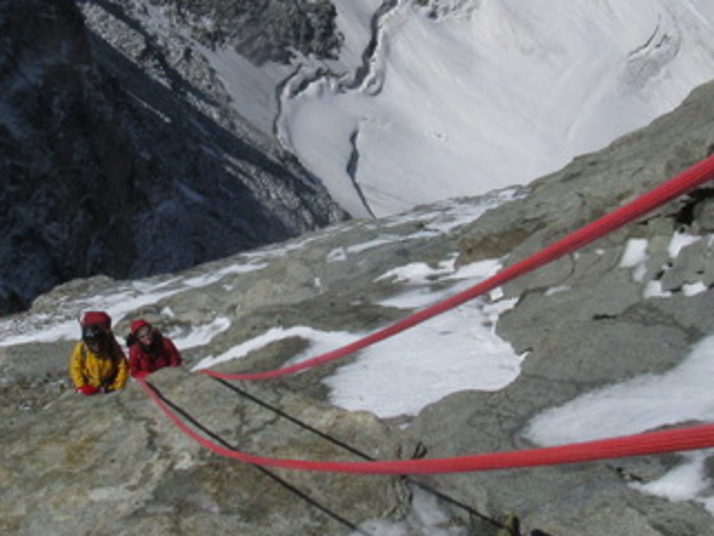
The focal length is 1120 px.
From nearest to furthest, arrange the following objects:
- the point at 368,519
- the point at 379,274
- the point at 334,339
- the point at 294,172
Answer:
1. the point at 368,519
2. the point at 334,339
3. the point at 379,274
4. the point at 294,172

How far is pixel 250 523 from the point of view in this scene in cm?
525

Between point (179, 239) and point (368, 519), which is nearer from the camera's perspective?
point (368, 519)

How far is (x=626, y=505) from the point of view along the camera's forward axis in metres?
6.18

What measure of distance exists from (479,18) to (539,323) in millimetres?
43637

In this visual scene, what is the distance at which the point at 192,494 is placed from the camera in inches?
214

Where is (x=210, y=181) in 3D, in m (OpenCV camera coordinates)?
(-4.91, -2.89, 37.10)

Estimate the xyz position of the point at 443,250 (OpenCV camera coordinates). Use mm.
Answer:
(1290, -269, 16995)

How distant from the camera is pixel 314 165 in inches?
1742

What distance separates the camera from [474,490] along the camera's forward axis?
18.8ft

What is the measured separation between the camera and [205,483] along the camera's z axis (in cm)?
551

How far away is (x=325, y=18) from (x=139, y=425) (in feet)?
150

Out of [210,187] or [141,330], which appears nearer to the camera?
[141,330]

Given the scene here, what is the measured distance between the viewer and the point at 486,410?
917 cm

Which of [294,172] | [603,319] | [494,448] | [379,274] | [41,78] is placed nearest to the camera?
[494,448]

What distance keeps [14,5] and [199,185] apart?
27.3 feet

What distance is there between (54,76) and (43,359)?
18.5m

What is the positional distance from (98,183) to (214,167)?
619cm

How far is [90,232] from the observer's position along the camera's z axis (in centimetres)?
3136

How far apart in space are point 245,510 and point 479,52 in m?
48.9

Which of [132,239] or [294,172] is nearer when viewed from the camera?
[132,239]

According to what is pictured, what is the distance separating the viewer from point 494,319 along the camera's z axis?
1240 centimetres

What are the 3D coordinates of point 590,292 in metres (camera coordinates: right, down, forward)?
(2.38, 0.25, 11.67)
